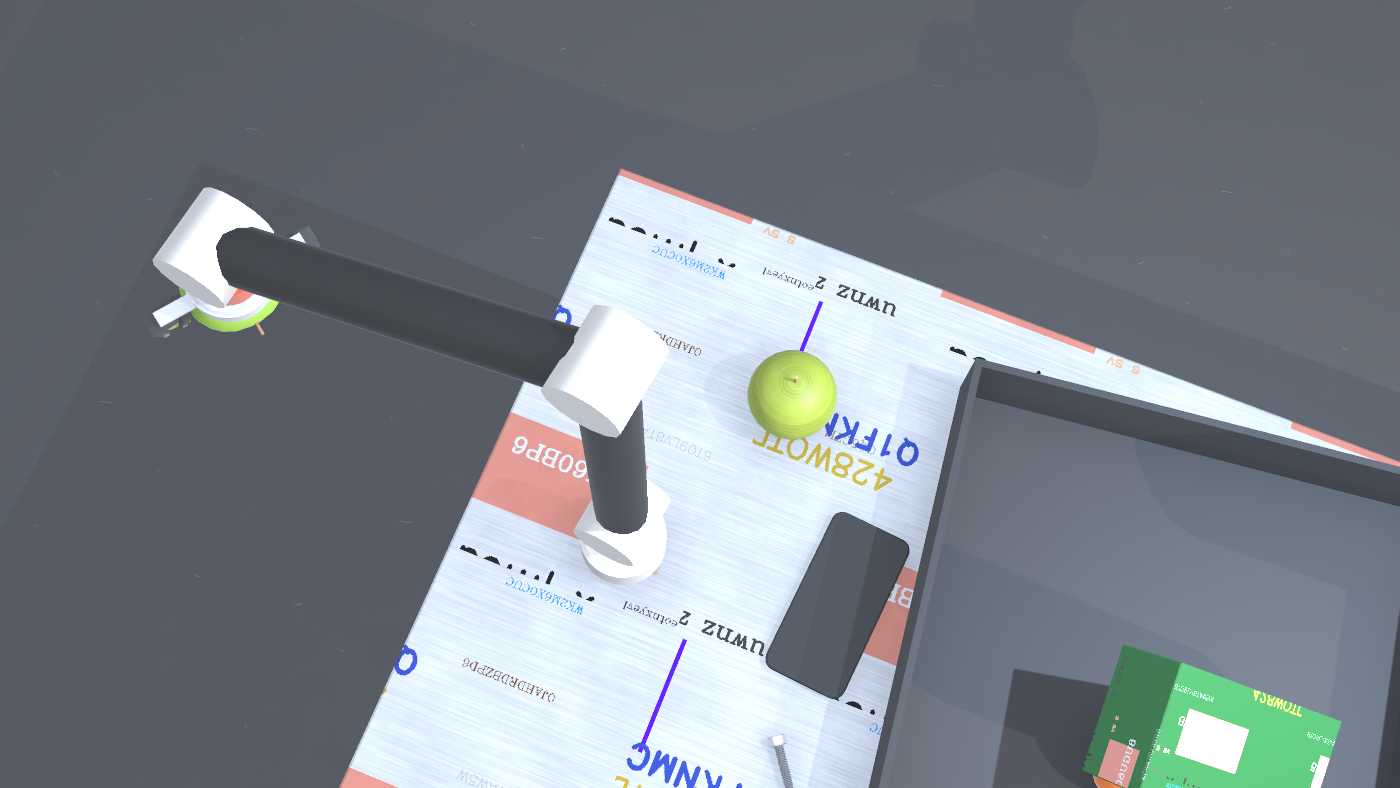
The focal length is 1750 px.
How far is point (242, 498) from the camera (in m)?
2.092
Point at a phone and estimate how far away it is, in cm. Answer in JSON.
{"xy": [837, 605], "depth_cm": 139.2}
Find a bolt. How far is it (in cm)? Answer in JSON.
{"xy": [781, 758], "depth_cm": 135.2}
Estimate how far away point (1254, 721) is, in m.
1.249
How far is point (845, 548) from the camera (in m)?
1.407
